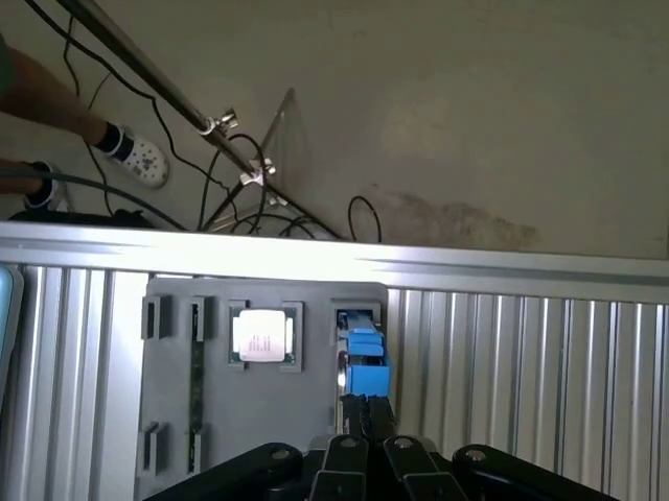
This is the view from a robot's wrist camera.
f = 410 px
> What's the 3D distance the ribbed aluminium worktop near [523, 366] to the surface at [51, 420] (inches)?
Straight line: 16 in.
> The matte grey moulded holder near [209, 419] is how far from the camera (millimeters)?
That's 345 mm.
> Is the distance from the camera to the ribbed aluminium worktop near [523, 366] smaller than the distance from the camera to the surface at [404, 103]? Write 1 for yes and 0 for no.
1
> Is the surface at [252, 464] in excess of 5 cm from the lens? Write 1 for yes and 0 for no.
1
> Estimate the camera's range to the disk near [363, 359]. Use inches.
It's 8 in away.
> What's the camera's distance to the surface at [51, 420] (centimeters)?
The surface at [51, 420] sits about 35 cm away.
